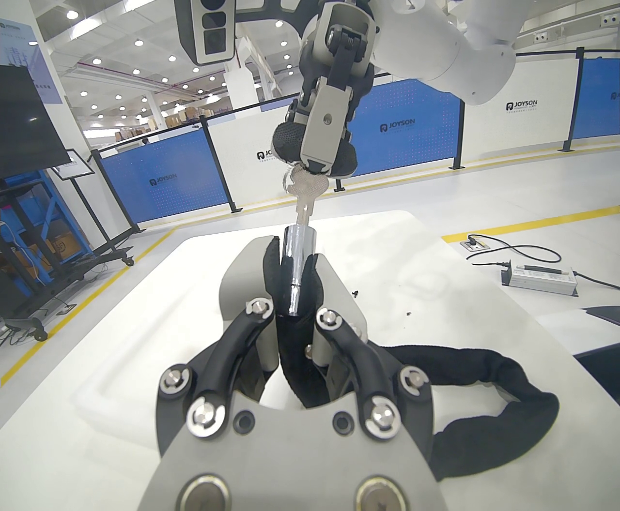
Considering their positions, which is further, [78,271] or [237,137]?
[237,137]

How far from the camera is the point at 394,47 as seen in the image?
0.209 metres

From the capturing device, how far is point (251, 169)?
2.932 meters

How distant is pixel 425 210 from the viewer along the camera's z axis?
2006mm

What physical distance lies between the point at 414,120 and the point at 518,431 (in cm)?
317.1

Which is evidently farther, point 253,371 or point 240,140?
point 240,140

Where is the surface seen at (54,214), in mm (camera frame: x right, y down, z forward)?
(-2511, -478, 2244)

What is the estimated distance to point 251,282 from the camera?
0.332 feet

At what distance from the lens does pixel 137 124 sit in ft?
15.830

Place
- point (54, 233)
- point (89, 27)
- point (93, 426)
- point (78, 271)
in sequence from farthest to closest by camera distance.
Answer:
point (89, 27), point (54, 233), point (78, 271), point (93, 426)

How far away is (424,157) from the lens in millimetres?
2756

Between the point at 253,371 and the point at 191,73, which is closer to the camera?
the point at 253,371

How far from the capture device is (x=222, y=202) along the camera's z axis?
3162 millimetres

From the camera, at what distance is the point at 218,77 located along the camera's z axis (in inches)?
188.16

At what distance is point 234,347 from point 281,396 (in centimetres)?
12.8

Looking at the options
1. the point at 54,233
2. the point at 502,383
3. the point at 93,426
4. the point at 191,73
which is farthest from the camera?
the point at 191,73

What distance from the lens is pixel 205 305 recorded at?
0.309 m

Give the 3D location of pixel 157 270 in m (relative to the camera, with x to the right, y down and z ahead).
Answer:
(-0.306, 0.022, 0.502)

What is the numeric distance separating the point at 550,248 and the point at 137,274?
300.9 centimetres

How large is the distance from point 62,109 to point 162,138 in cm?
136.0

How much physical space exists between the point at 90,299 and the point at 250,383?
237.8 centimetres

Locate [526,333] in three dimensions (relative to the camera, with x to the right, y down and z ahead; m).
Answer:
(0.240, 0.077, 0.227)

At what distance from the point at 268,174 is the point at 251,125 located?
1.911 ft
